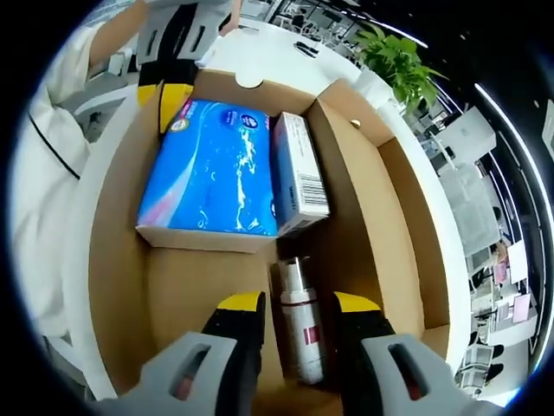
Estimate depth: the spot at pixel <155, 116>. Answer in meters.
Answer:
0.101 m
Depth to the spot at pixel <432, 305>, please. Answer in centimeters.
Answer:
16.4 cm
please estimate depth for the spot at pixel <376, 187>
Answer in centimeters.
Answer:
16.9 cm
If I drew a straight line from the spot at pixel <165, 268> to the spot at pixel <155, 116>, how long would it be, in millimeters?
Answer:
125 mm
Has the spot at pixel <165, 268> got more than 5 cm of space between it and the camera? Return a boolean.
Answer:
true
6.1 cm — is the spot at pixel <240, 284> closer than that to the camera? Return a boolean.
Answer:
false
